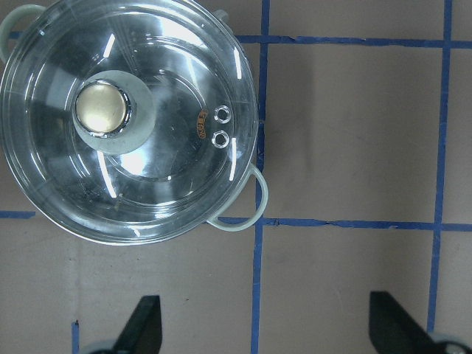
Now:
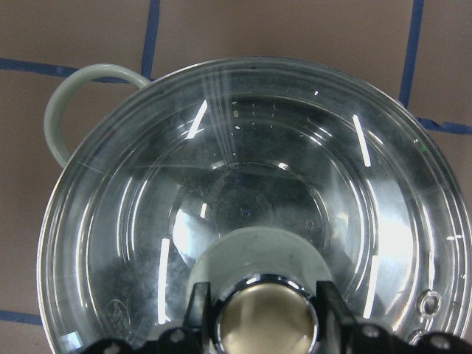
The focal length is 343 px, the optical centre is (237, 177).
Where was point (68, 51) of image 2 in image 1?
[25, 21]
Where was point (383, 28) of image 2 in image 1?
out of view
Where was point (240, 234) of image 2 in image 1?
[98, 76]
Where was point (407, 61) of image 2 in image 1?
out of view
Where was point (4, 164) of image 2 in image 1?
out of view
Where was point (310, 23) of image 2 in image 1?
out of view
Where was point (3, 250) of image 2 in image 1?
out of view
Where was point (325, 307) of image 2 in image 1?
on the gripper
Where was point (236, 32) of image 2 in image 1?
out of view
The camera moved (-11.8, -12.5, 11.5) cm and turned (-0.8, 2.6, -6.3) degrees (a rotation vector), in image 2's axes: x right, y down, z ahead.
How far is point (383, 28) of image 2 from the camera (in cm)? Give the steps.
In image 1: out of view, so can't triangulate
Depth by eye ≈ 31.9 cm
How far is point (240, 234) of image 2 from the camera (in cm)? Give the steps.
In image 1: (98, 76)
Lens distortion: small
Corrected for the turn = (98, 76) rotated by (0.8, -2.6, 6.3) degrees = (91, 53)
Parallax in y = 53 - 234 = -181 px
Pixels from centre = 53 - 177 = -124 px
Depth = (focal length * move down - pixels from centre * move ahead) / parallax = (343 * (-12.5) - (-124) * 11.5) / (-181) = (-4287.5 - (-1426)) / (-181) = -2861.5 / (-181) = 15.8 cm
